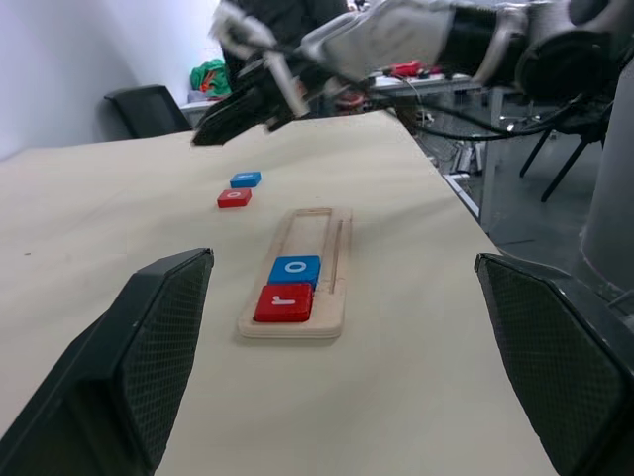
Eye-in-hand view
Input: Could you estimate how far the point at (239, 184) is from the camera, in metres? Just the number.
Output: 0.420
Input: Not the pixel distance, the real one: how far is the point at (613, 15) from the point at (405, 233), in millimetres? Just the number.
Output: 195
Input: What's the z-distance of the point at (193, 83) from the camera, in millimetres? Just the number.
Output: 1532
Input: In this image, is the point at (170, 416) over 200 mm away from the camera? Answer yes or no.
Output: No.
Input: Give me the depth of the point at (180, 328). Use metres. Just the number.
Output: 0.078
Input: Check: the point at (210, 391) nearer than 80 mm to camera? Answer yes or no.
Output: No.
